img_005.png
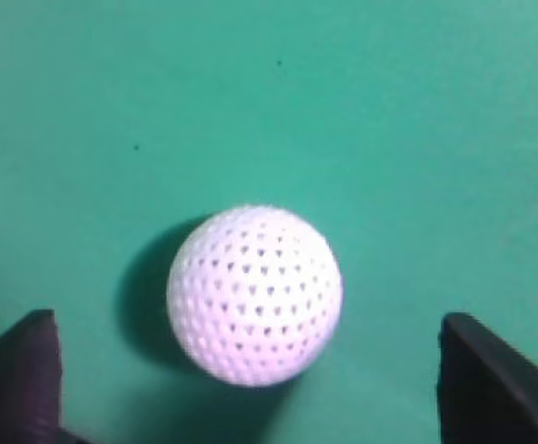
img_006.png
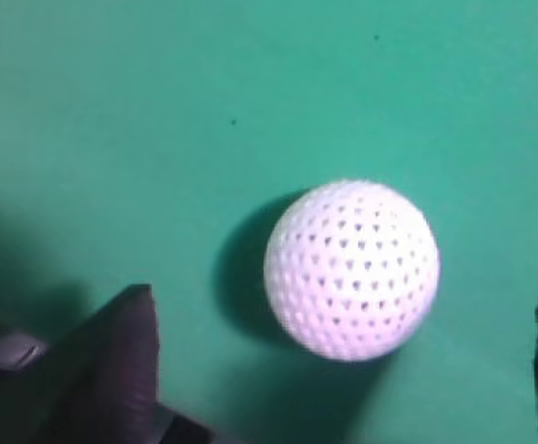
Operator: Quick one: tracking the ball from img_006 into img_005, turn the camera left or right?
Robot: Left
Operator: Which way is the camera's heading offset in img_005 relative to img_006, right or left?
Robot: Right
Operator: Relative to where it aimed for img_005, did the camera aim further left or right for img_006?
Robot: Left
